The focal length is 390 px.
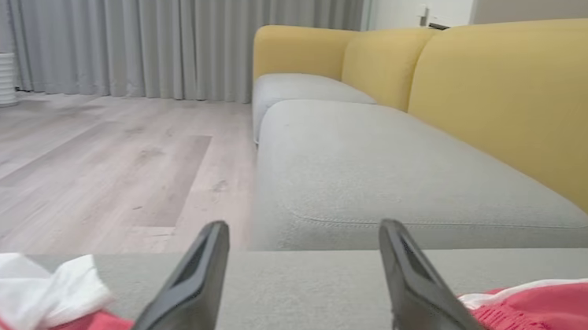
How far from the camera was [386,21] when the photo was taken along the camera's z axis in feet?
9.45

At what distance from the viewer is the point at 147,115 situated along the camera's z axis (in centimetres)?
281.3

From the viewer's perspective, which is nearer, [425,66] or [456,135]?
[456,135]

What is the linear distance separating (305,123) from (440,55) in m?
0.66

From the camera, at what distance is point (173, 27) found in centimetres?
341.2

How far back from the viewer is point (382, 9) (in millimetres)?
2974

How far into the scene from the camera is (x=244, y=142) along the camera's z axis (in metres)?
2.26

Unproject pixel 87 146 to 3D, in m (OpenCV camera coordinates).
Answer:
(-1.048, -0.092, 1.986)

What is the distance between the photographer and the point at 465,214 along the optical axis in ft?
1.92

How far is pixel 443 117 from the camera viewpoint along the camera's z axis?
4.298ft

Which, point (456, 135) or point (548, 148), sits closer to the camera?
point (548, 148)

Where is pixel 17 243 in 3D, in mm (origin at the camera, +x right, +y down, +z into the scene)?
(-769, 218, 1053)

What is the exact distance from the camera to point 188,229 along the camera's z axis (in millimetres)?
1197

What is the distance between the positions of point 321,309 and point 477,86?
41.37 inches

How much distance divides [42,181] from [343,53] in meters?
1.99

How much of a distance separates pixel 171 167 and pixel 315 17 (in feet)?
7.65

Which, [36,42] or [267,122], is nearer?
[267,122]
